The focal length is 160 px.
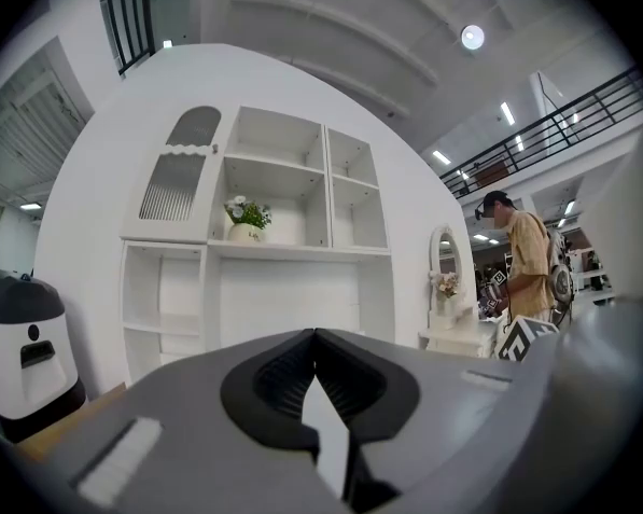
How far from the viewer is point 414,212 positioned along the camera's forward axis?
120.7 centimetres

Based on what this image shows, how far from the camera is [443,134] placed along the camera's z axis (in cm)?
370.4

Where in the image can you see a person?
[529, 280]

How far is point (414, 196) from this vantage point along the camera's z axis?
4.126 ft

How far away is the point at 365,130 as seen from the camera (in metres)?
1.164

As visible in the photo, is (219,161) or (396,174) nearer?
(219,161)

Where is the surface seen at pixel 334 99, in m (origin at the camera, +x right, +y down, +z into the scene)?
(0.129, -1.418, 1.107)

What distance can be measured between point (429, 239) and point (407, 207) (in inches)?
13.74

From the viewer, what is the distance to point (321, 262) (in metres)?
0.807

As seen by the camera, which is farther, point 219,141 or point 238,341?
point 238,341

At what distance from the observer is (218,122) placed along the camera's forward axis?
0.441 metres

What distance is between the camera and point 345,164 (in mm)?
928

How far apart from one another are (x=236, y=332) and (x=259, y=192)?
0.632 metres

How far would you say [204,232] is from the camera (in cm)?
39.0

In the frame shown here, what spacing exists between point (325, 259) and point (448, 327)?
3.436ft

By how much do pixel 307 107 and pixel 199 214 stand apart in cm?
116.7

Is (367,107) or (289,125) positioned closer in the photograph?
(289,125)

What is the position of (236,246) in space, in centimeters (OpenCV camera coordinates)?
(-24.7, -3.0, 43.7)
